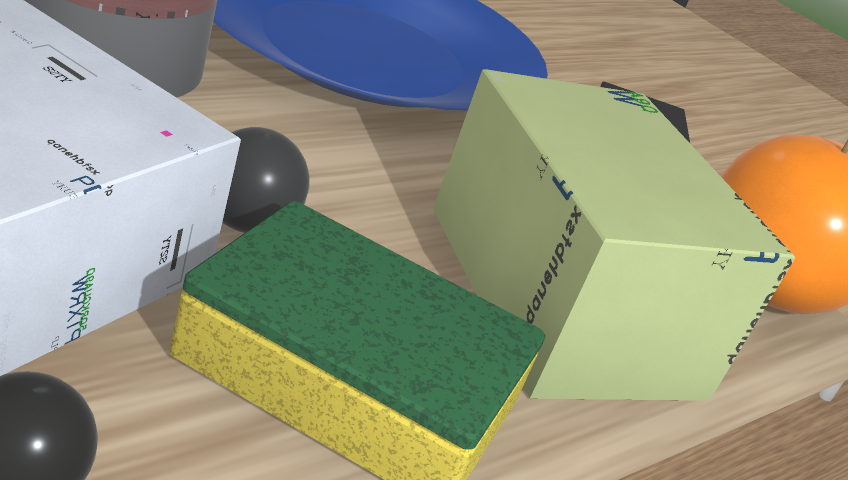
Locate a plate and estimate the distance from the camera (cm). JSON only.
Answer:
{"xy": [385, 46], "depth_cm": 56.5}

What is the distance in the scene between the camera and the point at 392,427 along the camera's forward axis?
0.289 m

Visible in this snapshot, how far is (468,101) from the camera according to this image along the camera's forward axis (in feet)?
1.686

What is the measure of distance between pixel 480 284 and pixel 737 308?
9.6 centimetres

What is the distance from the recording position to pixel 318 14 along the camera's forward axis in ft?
1.886

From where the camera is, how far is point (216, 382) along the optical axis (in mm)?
314

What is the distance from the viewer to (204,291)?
29.8 centimetres

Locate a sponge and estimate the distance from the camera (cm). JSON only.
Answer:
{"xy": [355, 345], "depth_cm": 29.6}

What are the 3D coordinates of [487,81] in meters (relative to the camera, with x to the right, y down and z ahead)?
(0.025, -0.062, 0.399)

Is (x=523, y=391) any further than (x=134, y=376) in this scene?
Yes

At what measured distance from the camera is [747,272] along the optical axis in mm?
344

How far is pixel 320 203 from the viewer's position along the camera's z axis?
41.7 cm

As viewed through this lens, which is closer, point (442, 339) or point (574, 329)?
point (442, 339)

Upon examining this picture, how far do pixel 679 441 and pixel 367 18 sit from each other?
0.332 meters

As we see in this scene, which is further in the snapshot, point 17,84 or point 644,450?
point 644,450

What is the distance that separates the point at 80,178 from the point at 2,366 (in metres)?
0.058

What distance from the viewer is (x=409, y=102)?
1.547 feet

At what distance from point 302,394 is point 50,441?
8.0cm

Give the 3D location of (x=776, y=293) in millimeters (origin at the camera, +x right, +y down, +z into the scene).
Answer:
(149, 23, 429)
